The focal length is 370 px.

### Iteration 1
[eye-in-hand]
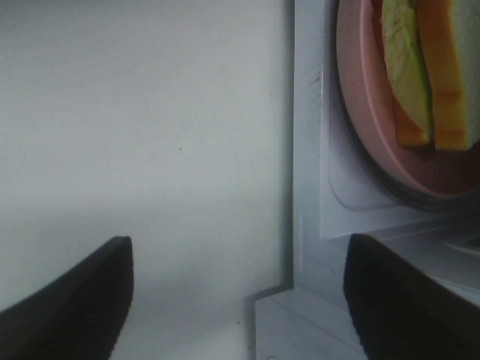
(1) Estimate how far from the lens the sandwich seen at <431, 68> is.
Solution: 238 mm.
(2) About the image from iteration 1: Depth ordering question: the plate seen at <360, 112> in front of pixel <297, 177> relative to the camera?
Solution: Yep.

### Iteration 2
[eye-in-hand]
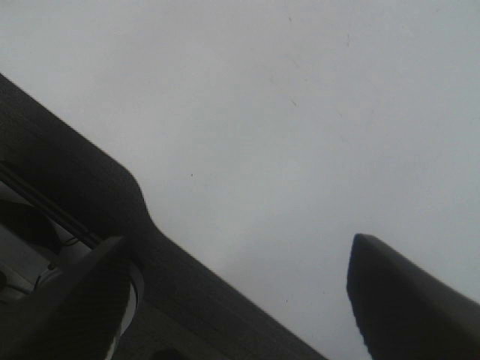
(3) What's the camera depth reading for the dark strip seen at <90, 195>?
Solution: 1066 mm.

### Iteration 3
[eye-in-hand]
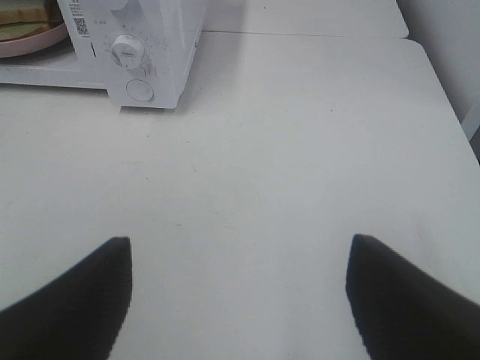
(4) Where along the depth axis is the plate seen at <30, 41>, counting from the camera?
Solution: 523 mm.
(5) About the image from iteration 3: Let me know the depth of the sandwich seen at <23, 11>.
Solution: 543 mm.
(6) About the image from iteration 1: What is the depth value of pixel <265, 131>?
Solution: 280 mm.
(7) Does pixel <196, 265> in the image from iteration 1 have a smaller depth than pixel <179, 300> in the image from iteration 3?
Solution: Yep.
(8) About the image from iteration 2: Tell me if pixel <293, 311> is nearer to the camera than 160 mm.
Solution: Nope.
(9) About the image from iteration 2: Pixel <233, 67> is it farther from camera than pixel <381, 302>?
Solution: Yep.
